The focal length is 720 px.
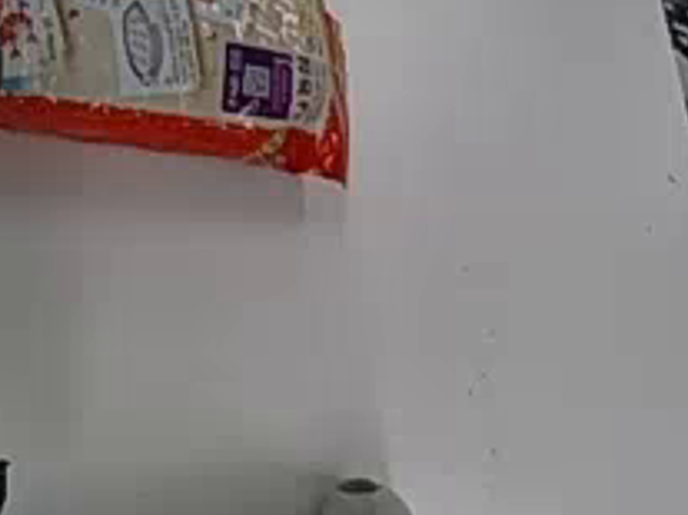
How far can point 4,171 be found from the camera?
0.26 metres

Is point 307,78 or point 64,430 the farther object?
point 307,78

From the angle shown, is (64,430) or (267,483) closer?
(64,430)

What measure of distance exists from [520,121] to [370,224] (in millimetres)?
125

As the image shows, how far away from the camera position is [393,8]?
383 mm

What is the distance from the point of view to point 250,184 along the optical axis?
0.31 meters

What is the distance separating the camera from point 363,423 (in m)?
0.32

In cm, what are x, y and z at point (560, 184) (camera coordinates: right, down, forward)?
(11.9, -4.1, 41.9)

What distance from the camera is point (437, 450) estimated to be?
334mm

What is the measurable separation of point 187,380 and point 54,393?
0.168ft

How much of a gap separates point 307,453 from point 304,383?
0.03 meters

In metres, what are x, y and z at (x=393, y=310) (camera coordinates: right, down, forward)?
(0.022, 0.025, 0.339)

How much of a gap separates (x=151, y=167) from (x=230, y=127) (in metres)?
0.04

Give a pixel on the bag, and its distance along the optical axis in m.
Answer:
(161, 18), 0.256 m

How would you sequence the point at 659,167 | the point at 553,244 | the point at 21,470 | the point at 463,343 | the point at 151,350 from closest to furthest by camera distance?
the point at 21,470 < the point at 151,350 < the point at 463,343 < the point at 553,244 < the point at 659,167

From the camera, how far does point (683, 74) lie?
6.272 feet

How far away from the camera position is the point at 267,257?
30.9 centimetres

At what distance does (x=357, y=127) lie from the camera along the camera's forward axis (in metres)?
0.35
